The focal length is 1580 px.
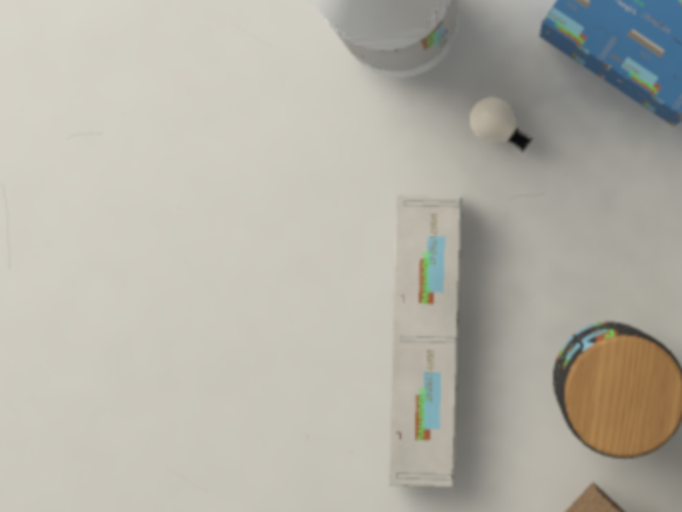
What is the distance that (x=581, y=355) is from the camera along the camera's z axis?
39.19 inches

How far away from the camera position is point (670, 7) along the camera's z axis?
1059mm

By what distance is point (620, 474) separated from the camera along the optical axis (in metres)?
1.138

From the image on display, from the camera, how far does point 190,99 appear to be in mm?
1169

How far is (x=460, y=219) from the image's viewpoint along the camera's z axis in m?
1.116

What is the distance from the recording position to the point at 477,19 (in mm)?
1148

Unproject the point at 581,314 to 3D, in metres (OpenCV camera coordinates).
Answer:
(0.174, 0.043, 1.141)

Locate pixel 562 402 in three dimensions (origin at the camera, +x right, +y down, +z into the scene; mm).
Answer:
(142, 94, 1013)

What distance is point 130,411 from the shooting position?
1.173 metres

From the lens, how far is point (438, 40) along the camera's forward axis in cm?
105.3

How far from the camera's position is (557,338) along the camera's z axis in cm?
114.2

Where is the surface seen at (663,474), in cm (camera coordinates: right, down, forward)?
(23.3, 15.8, 113.5)
